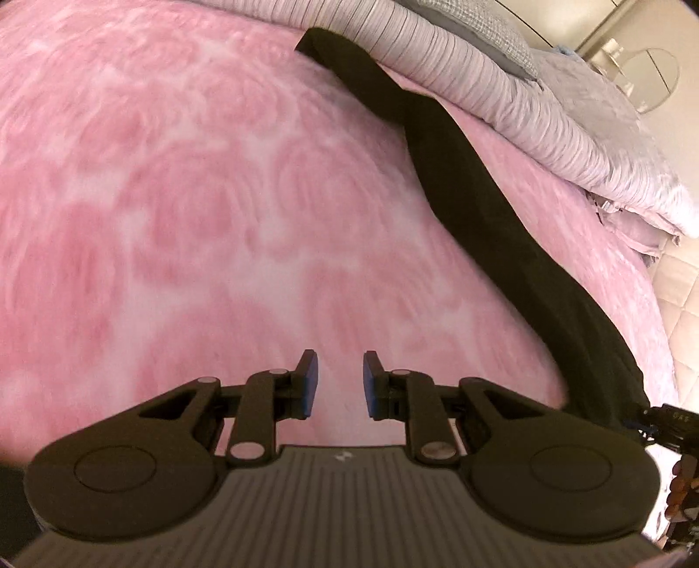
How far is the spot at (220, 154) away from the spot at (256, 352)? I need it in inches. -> roughly 6.5 inches
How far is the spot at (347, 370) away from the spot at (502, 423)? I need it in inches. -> roughly 6.0 inches
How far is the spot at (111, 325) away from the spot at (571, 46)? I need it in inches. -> roughly 89.2 inches
